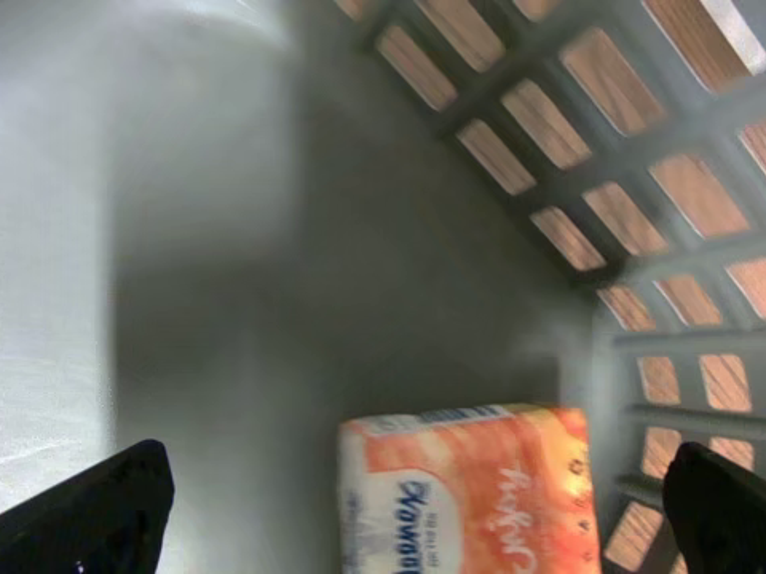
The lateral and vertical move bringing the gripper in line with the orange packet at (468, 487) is 15 millimetres to the right and 37 millimetres down.
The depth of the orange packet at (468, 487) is 139 millimetres.
